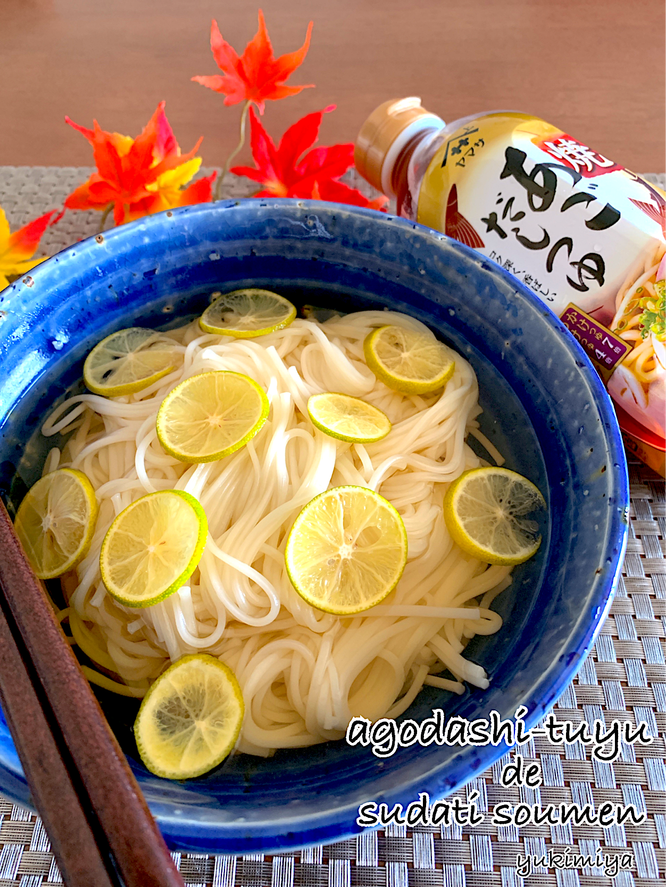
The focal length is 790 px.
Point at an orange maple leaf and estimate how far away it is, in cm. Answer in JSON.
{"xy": [139, 171], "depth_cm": 31.1}
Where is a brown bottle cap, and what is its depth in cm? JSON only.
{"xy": [384, 135], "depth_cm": 32.2}
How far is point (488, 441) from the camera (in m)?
0.27
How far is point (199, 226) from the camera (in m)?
0.26
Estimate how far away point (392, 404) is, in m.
0.27
